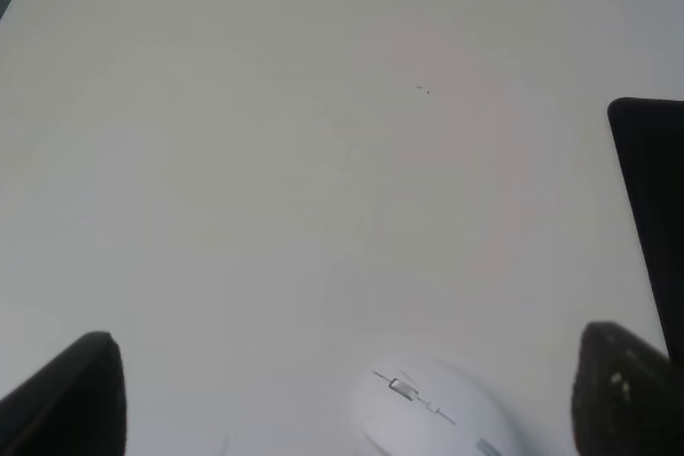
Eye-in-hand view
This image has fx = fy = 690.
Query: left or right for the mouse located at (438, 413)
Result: Right.
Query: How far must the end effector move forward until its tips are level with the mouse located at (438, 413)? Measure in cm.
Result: Approx. 17.5cm.
